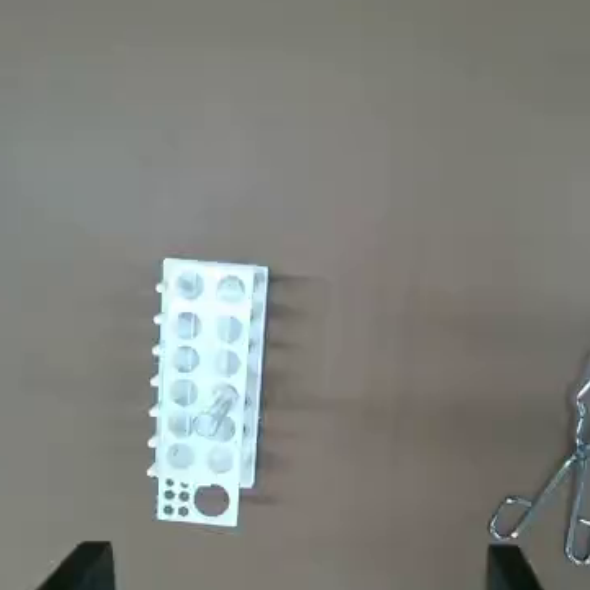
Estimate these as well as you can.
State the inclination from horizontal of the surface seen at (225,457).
2°
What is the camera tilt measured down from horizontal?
83°
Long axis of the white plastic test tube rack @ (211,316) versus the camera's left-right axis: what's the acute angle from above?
85°
